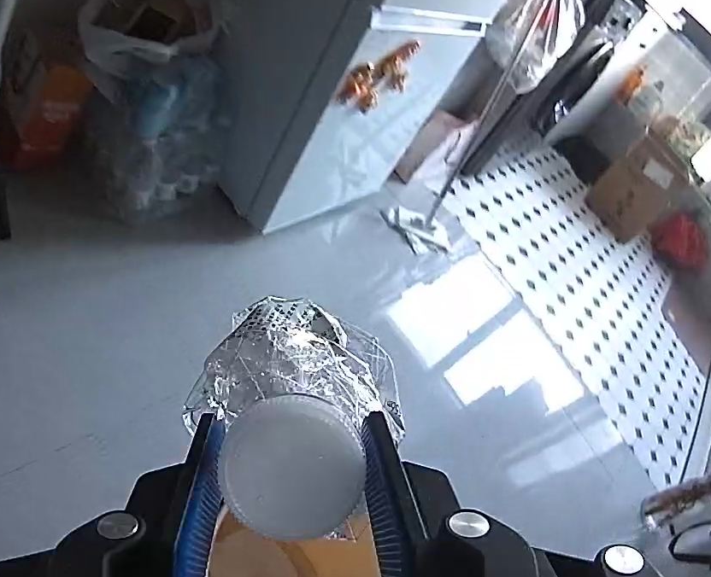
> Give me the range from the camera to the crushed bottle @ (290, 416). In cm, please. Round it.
11
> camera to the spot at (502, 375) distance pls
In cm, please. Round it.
129
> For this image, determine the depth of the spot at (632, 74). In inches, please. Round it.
92
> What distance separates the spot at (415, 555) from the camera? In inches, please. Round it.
3
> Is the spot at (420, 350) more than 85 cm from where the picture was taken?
Yes
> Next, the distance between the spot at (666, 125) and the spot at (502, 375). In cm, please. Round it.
194
